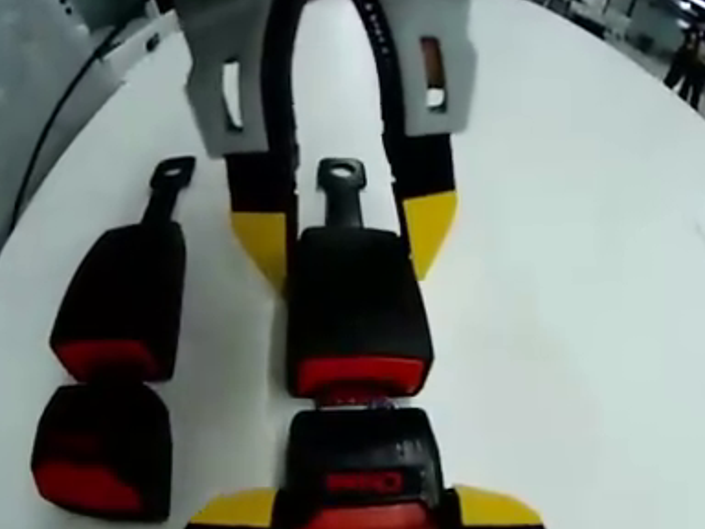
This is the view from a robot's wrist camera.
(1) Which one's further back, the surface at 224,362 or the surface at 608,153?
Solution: The surface at 608,153
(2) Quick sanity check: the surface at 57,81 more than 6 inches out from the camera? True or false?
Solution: True
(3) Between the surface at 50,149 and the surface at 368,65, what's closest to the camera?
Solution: The surface at 50,149
